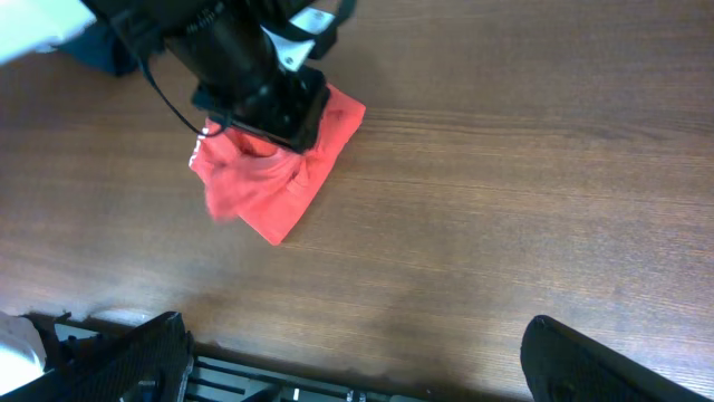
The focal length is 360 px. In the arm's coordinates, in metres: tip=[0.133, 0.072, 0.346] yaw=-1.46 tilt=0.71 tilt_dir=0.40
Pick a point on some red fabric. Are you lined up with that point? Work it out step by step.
Red fabric: pixel (263, 180)
Spot straight below the gripper: (425, 302)
Offset right in the picture: about -0.198 m
Offset up in the picture: about 0.151 m
Picture right, in the arm's axes = (cos(yaw), sin(yaw)) = (cos(-1.46), sin(-1.46)) = (0.111, -0.994)
Picture up, in the arm's axes = (-sin(yaw), cos(yaw)) = (0.994, 0.111)
Move = offset right * picture right + offset up * picture up = -0.198 * (0.111, -0.994) + 0.151 * (0.994, 0.111) = (0.128, 0.214) m
New position = tip + move = (0.133, 0.072) + (0.128, 0.214) = (0.261, 0.286) m
Distance to move = sqrt(0.128^2 + 0.214^2) = 0.249 m
Lined up (within 0.02 m)? 0.249 >= 0.02, so no
